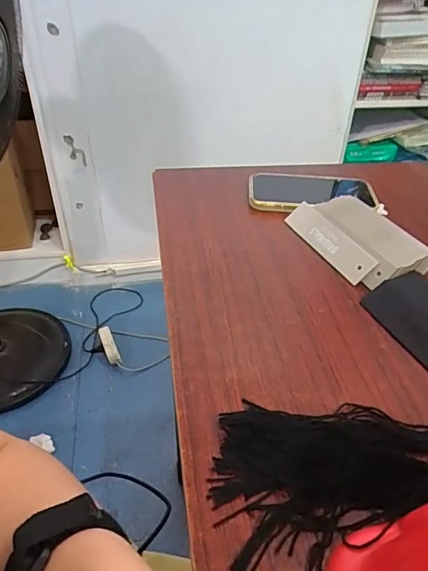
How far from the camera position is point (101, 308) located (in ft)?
4.86

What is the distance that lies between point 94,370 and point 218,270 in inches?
36.84

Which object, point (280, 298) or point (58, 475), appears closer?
point (58, 475)

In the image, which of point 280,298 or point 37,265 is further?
point 37,265

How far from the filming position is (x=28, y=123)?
1263 mm

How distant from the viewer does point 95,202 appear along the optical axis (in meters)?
1.34

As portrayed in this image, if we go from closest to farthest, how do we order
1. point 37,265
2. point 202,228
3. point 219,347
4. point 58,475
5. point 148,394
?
point 58,475 < point 219,347 < point 202,228 < point 148,394 < point 37,265

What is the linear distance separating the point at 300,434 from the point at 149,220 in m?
1.20

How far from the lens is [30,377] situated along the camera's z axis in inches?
47.63

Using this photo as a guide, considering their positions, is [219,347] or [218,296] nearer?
[219,347]

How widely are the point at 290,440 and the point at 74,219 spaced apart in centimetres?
124.0

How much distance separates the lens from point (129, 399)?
46.94 inches

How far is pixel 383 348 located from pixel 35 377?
1081 millimetres

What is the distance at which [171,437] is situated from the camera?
110.5 centimetres

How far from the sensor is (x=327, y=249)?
45.6cm

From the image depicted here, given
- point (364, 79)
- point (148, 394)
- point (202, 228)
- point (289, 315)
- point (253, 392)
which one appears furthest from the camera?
point (364, 79)

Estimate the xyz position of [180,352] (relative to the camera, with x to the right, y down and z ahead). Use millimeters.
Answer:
(-26, 53, 346)

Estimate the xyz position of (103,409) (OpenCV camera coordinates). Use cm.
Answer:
(-30.0, 33.6, 118.3)

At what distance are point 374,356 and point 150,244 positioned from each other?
3.883 ft

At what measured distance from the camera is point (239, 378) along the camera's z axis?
328 millimetres

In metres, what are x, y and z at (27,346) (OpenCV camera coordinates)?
(-0.540, 0.177, 1.261)

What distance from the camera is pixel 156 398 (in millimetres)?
1178

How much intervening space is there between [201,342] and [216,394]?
54 mm
